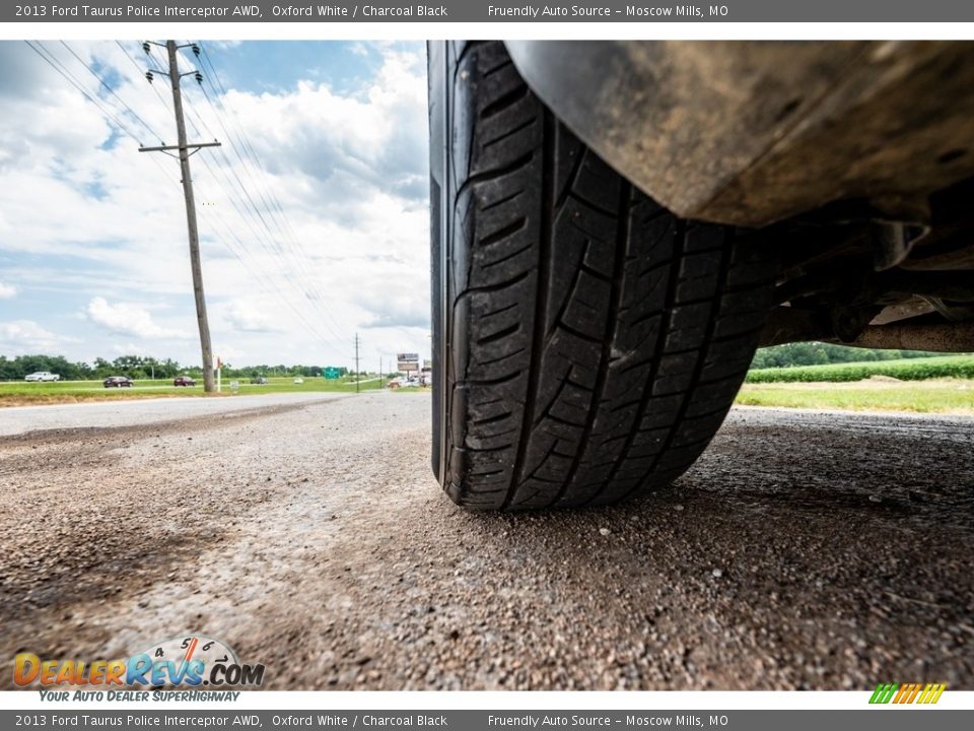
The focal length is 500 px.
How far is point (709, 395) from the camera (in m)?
0.506
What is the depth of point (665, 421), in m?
0.509
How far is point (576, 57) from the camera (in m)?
0.410
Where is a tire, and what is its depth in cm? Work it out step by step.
Pixel: (567, 306)
Endpoints: (470, 46), (636, 492)
Apparent size = sqrt((636 - 470)**2 + (492 - 46)**2) = 476 px
Real size ~ 46.0 cm
Depth = focal length * real size / apparent size = 500 * 46.0 / 476 = 48.3 cm
